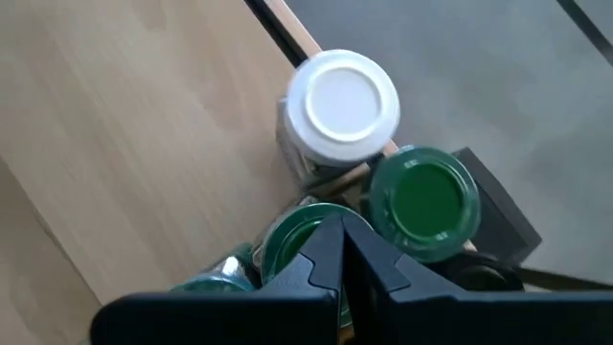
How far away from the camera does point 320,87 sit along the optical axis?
11.8 centimetres

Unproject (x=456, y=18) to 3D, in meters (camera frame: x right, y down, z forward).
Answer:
(0.585, -0.627, 1.243)

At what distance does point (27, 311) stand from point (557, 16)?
6.017 feet

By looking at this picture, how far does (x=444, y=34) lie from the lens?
1224 mm

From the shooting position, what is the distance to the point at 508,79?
1.232 metres

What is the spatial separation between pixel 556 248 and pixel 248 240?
4.474 ft

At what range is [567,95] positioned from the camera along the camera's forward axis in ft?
4.122

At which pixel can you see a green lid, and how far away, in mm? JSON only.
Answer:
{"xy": [291, 239], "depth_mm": 109}

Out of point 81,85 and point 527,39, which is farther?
point 527,39

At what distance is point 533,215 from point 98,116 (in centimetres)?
137.5

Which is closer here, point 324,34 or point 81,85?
point 81,85

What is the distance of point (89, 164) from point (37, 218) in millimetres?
81

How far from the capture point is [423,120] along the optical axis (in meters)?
1.154

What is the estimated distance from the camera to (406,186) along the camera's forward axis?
0.383 feet

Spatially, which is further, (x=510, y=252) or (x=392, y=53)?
(x=392, y=53)

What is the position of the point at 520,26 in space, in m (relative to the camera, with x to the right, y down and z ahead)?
(0.871, -0.614, 1.278)

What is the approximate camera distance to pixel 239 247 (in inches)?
8.08

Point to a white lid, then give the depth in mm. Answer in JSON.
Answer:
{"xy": [342, 96], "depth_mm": 118}

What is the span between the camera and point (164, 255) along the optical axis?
20.1cm
